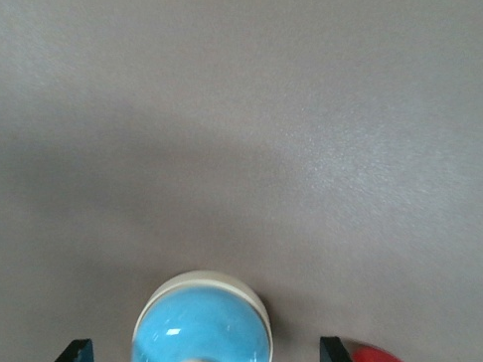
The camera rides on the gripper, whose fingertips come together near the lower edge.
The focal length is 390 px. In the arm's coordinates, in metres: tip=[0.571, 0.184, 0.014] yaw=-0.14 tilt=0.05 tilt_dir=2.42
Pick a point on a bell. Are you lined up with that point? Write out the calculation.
Bell: at (201, 346)
Spot straight below the gripper: (206, 344)
Offset right in the image ≈ 0.000 m
Offset up in the image ≈ 0.007 m
Image right, in the arm's axes = (cos(yaw), sin(yaw)) = (cos(-0.14), sin(-0.14)) = (0.990, -0.140)
Image up, in the arm's axes = (-sin(yaw), cos(yaw)) = (0.140, 0.990)
Move = offset right × image right + offset up × image up = 0.000 × (0.990, -0.140) + 0.007 × (0.140, 0.990) = (0.001, 0.007) m
Target = tip + move = (0.571, 0.184) + (0.001, 0.007) = (0.572, 0.191) m
Length of the move = √(0.001² + 0.007²) = 0.007 m
Lined up (within 0.02 m)? 0.007 < 0.02, so yes
